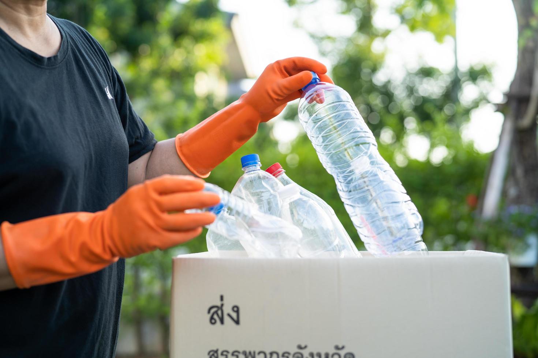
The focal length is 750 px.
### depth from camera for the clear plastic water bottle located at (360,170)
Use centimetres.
112.9 cm

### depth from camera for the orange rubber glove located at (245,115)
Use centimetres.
102.4 cm

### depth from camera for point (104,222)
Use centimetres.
80.0 cm

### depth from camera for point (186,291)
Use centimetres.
84.9 cm

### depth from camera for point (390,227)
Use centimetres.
103.0 cm

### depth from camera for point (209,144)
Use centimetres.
102.0 cm

